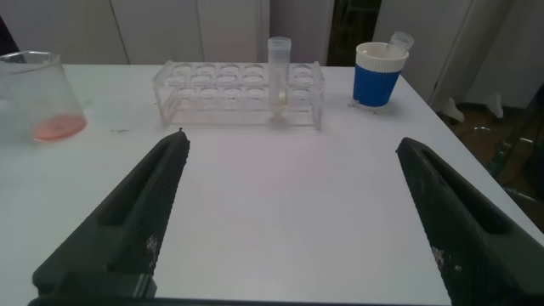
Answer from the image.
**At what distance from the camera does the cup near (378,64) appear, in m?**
0.40 m

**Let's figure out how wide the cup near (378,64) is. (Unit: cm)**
6 cm

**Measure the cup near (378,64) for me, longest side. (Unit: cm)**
11 cm

